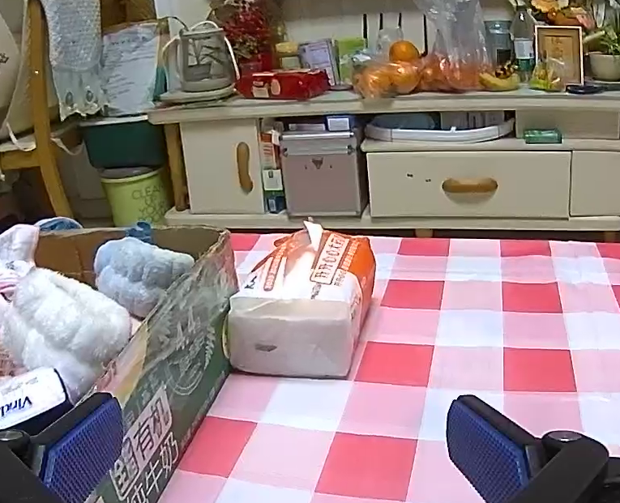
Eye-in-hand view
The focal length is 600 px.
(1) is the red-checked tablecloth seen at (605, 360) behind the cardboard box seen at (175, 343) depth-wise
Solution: Yep.
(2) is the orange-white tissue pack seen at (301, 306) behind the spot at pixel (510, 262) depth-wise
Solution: Nope.
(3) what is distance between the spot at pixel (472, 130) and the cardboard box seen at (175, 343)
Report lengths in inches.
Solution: 49.8in.
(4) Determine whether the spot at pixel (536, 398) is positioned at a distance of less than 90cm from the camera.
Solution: Yep.
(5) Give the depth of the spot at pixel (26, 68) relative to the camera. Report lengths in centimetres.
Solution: 148.5cm.
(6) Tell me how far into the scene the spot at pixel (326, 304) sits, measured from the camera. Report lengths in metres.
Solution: 0.422m.
